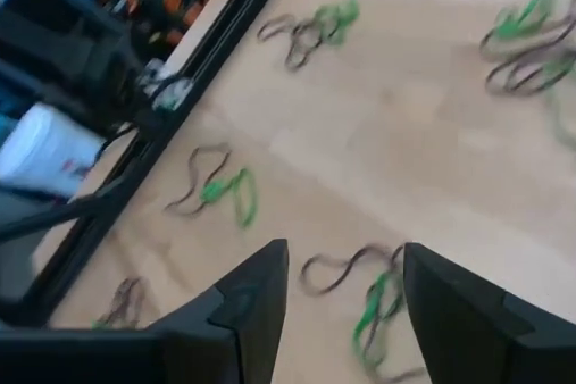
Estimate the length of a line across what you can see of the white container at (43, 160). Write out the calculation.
True size: about 44.4 cm
Edge pixels: (26, 189), (69, 118)
Size in the image = sqrt((69 - 26)^2 + (189 - 118)^2) = 83 px
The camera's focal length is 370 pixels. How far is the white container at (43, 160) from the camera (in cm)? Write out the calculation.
Depth = focal length * true size / size in the image = 370 * 44.4 / 83 = 197.9 cm
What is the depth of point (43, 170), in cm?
193.9
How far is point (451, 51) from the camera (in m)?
0.358
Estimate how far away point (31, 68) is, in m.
0.450
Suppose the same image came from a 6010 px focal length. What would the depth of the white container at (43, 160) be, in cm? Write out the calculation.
Depth = focal length * true size / size in the image = 6010 * 44.4 / 83 = 3215.0 cm
